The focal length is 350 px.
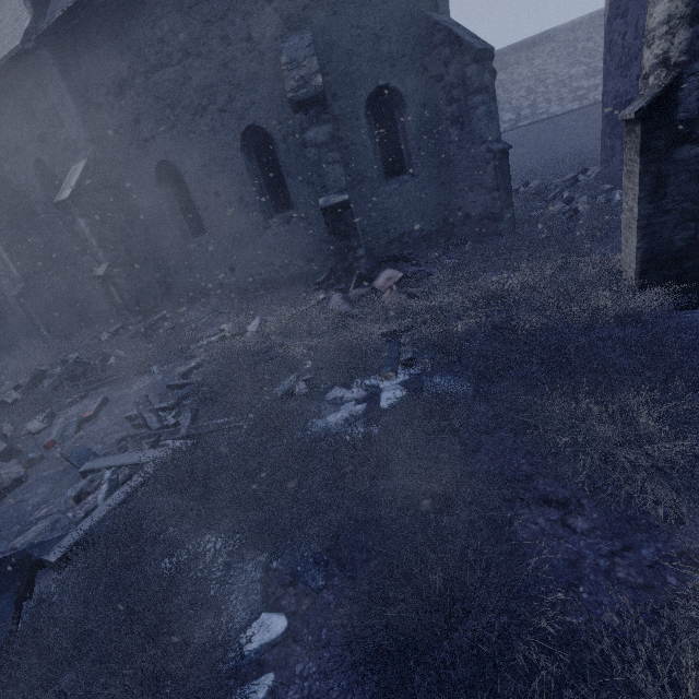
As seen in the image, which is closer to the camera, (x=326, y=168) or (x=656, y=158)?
(x=656, y=158)

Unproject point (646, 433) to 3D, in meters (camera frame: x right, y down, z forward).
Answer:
(2.14, 0.60, 2.52)

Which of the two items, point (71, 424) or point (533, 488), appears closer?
point (533, 488)

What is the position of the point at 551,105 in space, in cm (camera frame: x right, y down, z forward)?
(1523, -1845, 2642)

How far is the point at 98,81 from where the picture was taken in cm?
851

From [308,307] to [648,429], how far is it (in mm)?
6165

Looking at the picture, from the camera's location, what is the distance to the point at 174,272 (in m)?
10.7

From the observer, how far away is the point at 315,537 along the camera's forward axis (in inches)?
109

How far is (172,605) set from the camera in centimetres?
231

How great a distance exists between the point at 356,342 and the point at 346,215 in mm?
3163

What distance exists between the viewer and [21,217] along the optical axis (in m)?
11.1

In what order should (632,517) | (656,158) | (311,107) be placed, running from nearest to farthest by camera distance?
1. (632,517)
2. (656,158)
3. (311,107)

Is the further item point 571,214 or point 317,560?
point 571,214

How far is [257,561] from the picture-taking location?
8.52 ft

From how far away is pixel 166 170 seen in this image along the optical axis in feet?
30.5

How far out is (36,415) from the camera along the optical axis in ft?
21.5

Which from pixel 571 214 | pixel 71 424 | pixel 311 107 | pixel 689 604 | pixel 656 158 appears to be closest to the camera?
pixel 689 604

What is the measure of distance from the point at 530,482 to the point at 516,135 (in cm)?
3280

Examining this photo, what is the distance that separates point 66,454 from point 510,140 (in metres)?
33.7

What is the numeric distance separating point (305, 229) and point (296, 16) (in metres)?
3.91

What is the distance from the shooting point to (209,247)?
979 centimetres

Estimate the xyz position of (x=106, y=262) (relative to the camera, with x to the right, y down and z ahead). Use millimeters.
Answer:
(-6470, -2312, 9305)

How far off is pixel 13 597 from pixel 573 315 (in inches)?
236
